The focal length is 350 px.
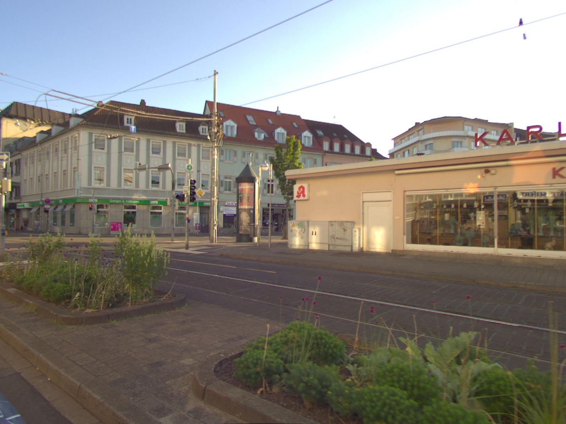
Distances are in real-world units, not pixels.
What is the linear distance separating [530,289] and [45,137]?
55.9 m

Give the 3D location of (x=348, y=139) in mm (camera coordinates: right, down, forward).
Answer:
(10482, -11337, 57194)

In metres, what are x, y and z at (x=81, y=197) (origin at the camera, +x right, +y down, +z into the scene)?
(-21.12, -1.44, 35.98)

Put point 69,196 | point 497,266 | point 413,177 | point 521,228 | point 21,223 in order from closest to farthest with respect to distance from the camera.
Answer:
point 497,266 < point 521,228 < point 413,177 < point 69,196 < point 21,223

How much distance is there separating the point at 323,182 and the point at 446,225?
5.85 m

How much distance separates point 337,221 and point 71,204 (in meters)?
32.2

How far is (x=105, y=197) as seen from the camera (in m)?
37.1

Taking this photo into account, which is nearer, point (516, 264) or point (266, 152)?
point (516, 264)

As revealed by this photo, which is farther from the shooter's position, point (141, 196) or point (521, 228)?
point (141, 196)

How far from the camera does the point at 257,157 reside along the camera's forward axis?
45660 millimetres

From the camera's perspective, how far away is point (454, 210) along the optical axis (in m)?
17.1

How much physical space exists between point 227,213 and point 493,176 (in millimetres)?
33589

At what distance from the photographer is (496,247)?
13.3 meters

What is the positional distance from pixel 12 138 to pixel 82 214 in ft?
114

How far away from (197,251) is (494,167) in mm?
12590

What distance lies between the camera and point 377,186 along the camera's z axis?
16.0 metres

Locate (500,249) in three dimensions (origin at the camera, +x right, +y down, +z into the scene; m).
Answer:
(7.84, 1.32, 13.23)

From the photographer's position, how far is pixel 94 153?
3671cm

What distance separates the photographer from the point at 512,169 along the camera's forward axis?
12984 mm

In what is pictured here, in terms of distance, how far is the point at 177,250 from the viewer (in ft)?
55.5

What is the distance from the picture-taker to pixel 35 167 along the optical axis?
148ft

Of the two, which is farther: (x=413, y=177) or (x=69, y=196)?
(x=69, y=196)

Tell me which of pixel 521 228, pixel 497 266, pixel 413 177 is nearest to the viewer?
pixel 497 266
